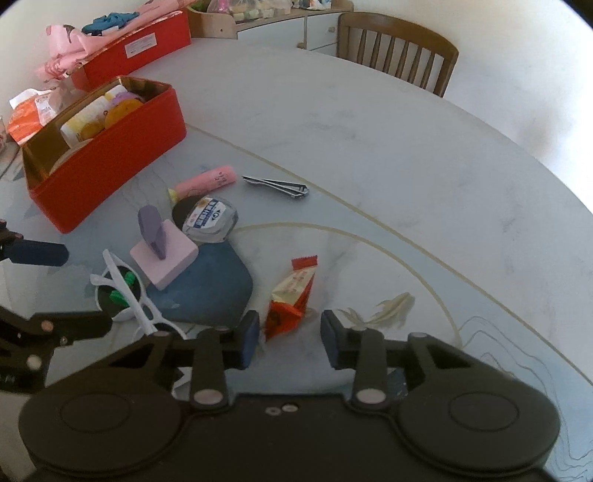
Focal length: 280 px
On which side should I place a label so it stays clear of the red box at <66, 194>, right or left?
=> right
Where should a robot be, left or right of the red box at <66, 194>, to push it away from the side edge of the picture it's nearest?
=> left
